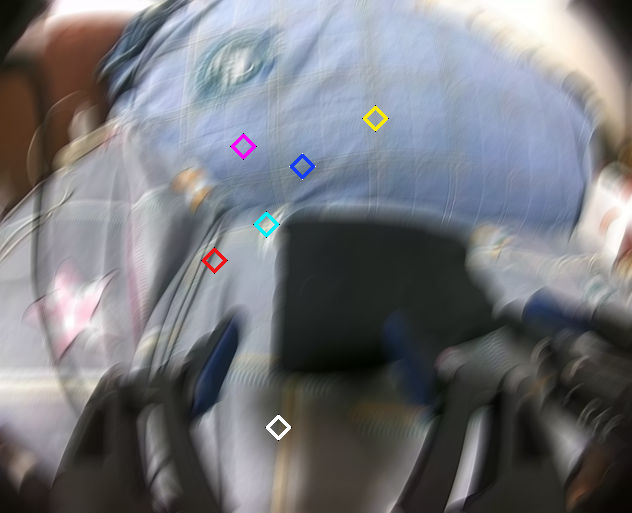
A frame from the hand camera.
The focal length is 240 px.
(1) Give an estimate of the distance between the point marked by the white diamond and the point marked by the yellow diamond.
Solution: ~16.6 inches
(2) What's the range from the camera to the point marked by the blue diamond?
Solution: ~14.7 inches
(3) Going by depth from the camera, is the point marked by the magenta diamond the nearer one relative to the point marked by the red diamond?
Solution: no
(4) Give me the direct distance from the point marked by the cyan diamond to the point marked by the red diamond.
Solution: ~4.0 inches
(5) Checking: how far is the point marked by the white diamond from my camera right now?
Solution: ~5.9 inches
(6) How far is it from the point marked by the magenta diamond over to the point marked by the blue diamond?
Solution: ~4.1 inches
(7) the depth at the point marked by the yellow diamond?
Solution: ~13.4 inches
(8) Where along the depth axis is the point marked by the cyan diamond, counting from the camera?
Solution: ~14.4 inches
